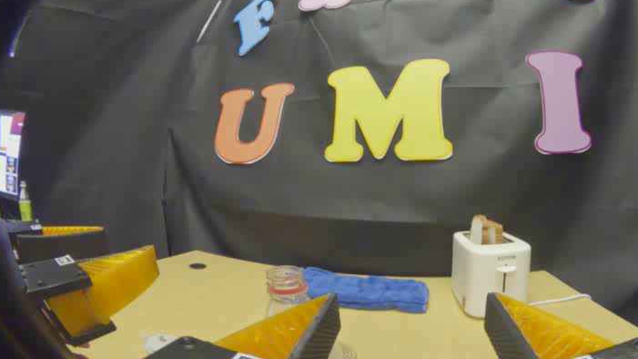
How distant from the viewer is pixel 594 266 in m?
0.43

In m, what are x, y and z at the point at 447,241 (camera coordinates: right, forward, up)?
(0.301, 0.641, -0.176)

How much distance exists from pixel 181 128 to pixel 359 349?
3.701 ft

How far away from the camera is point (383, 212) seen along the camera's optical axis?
0.71 m

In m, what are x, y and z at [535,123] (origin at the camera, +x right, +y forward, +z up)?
(0.485, 0.520, 0.149)

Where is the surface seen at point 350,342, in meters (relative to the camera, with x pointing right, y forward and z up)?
(0.029, 0.413, -0.301)

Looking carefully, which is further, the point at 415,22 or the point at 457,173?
the point at 415,22

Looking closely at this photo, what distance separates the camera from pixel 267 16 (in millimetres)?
1064

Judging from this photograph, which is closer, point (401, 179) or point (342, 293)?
point (342, 293)

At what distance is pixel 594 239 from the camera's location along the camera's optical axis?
0.44 m

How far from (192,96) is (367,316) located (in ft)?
3.89

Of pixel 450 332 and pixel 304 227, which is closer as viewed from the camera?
pixel 450 332

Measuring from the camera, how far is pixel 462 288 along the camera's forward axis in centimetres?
47.5

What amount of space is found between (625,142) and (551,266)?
0.41 metres

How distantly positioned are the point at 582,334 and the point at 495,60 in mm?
757

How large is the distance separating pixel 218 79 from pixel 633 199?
1.46m

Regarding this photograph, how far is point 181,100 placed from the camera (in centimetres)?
120.9

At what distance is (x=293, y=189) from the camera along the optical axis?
83.9 centimetres

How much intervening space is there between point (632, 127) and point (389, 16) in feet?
2.61

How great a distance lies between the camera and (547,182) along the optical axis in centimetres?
51.1

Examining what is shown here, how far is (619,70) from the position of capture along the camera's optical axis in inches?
15.05
